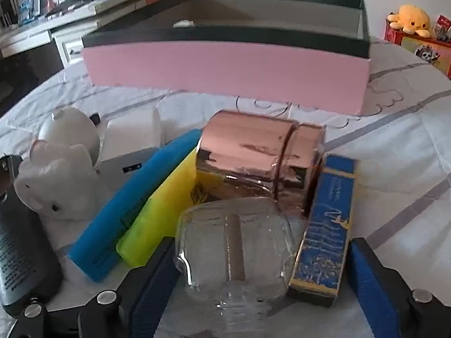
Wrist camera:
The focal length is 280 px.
Between the pink box near column 227, row 70 and the white figurine, the one that lies farther from the camera is the pink box.
Out of the round table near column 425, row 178 and the yellow plush, the one further from the camera is the yellow plush.
The real-world distance between the white figurine near column 60, row 173 and the blue box near column 326, row 232 is approximately 12.5 centimetres.
From where the picture was taken, the rose-gold canister is about 11.0 centimetres away.
The direct distance between the round table and the pink box near column 227, row 70 works out to 16.2 centimetres.
The blue box near column 326, row 232 is roughly 1.7 centimetres across.
